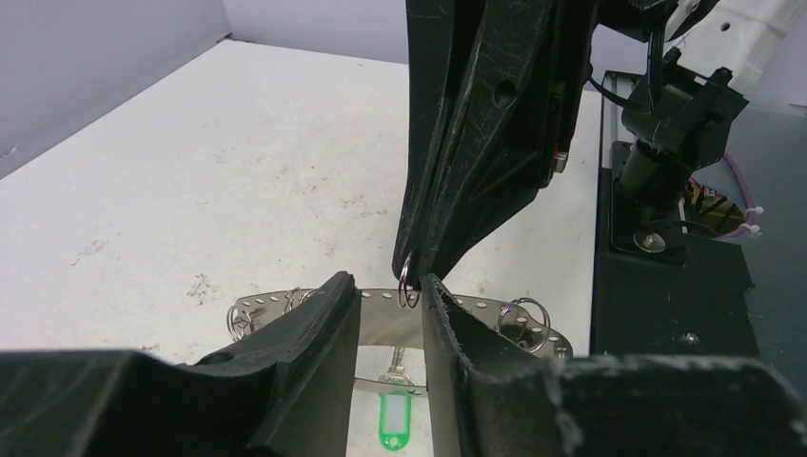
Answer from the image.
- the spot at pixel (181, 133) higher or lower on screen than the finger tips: Higher.
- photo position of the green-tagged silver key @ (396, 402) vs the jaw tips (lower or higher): Lower.
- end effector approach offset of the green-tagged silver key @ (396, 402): 1.7 centimetres.
